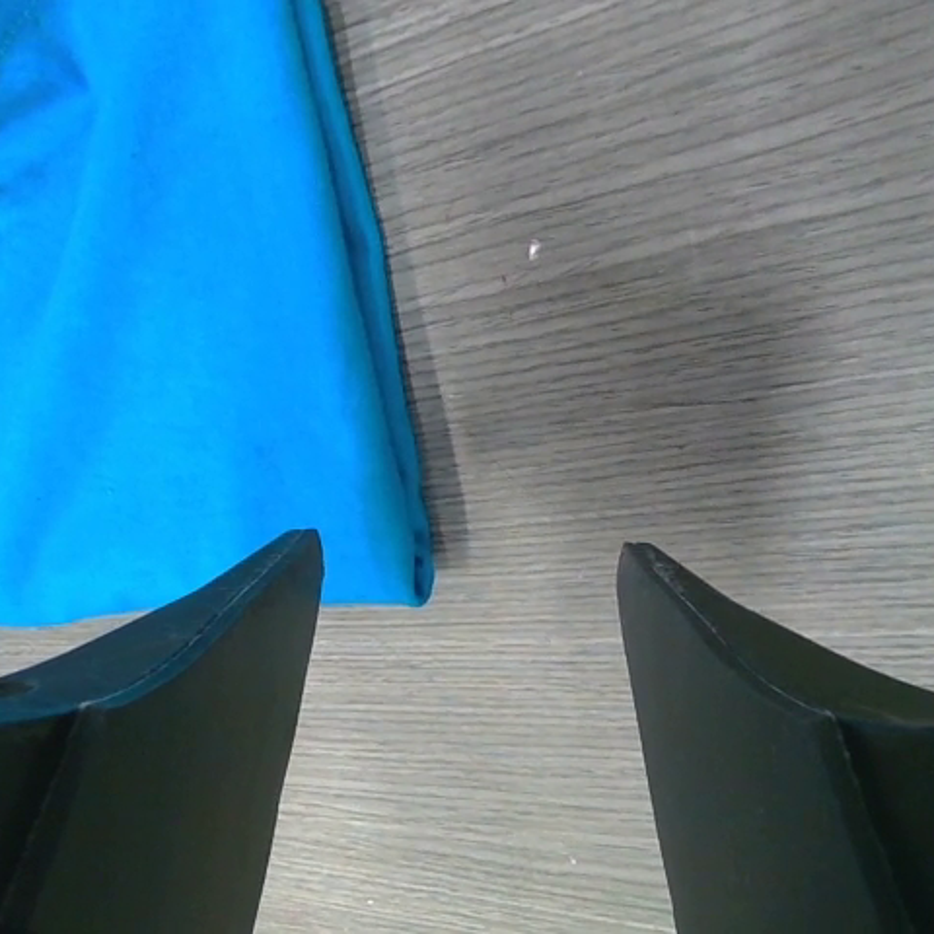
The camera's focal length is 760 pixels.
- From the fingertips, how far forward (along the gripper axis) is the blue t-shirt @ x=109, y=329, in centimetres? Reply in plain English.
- Looking down the gripper's axis, the fingertips are behind the blue t-shirt @ x=109, y=329 by 5.7cm.
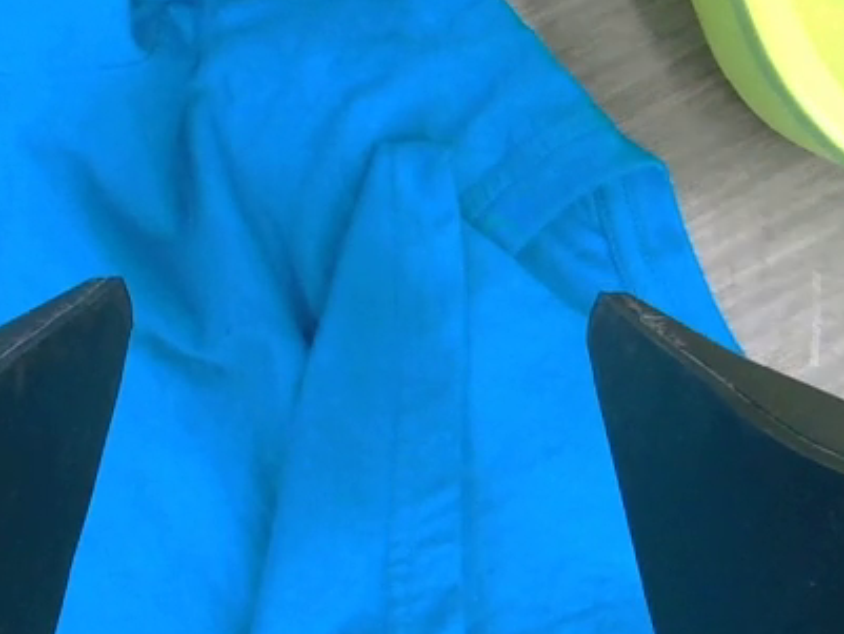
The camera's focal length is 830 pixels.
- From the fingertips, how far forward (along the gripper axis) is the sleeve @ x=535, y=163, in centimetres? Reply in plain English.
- Looking down the gripper's axis, the fingertips are behind the sleeve @ x=535, y=163 by 7.7cm.
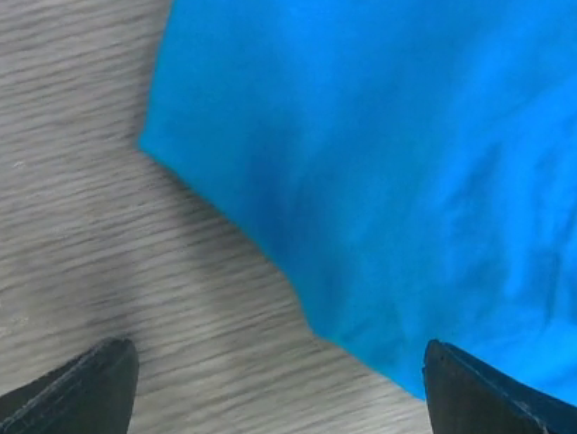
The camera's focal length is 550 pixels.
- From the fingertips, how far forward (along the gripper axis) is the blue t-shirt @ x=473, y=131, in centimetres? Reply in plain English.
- Looking down the gripper's axis, the fingertips are behind the blue t-shirt @ x=473, y=131 by 4.9cm.
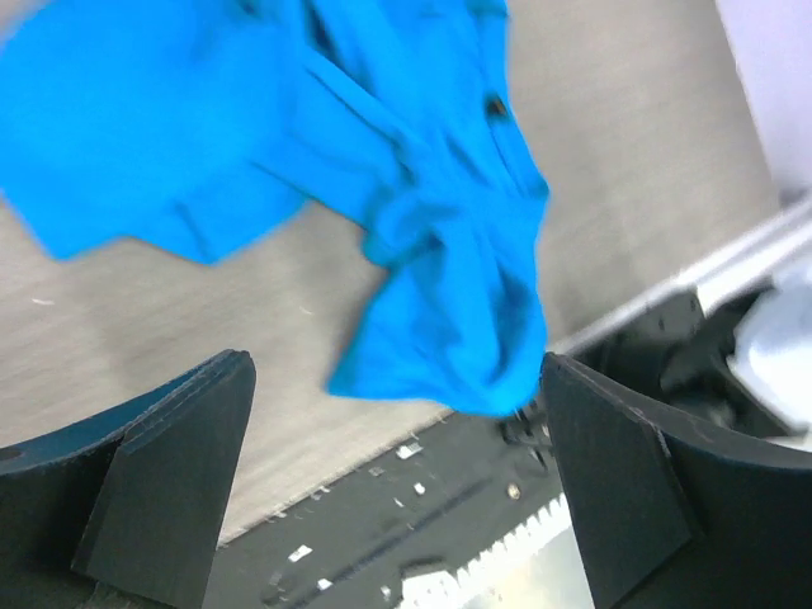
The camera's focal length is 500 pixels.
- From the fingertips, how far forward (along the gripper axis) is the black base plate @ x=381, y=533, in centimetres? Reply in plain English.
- Looking down the gripper's axis, the fingertips are behind the black base plate @ x=381, y=533 by 1.5cm.
